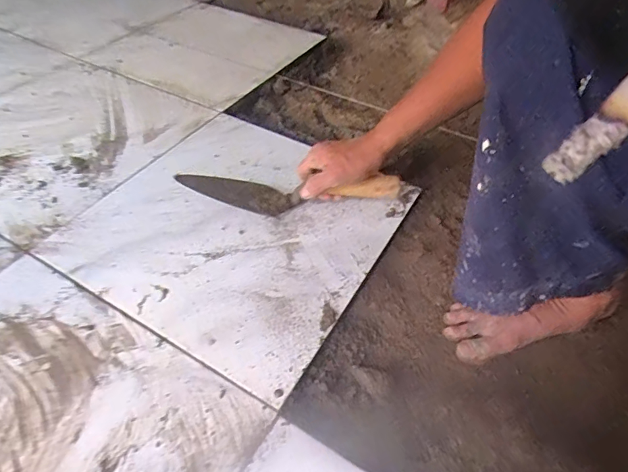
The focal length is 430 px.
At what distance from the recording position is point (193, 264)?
544mm

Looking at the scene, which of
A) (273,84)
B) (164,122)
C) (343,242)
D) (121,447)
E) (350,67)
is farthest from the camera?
(350,67)

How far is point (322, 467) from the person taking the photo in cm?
39.6

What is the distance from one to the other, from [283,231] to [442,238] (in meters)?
0.233

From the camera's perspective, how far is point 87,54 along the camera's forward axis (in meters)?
0.959

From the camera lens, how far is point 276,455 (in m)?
0.398

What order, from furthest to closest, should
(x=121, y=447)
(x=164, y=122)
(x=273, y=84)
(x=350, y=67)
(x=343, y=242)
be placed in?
(x=350, y=67), (x=273, y=84), (x=164, y=122), (x=343, y=242), (x=121, y=447)

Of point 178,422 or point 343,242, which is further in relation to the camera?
point 343,242

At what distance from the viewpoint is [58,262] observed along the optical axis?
1.787 feet

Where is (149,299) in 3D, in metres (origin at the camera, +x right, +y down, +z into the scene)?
(-0.196, 0.076, 0.508)

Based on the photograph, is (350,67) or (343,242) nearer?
(343,242)

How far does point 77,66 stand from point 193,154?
0.465 meters

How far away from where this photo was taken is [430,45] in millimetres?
1148

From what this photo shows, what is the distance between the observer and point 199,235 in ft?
1.894

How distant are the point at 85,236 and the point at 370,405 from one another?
429 mm

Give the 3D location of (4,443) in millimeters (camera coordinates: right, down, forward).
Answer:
(-291, 195, 400)

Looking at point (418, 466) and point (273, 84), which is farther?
point (273, 84)

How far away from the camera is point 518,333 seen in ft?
1.606

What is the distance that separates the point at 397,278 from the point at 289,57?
24.97 inches

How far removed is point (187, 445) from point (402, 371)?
0.783 ft

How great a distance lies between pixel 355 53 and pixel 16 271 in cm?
87.8

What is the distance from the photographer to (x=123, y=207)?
0.620 m

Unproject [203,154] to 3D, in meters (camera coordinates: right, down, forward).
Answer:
(-0.181, -0.132, 0.694)
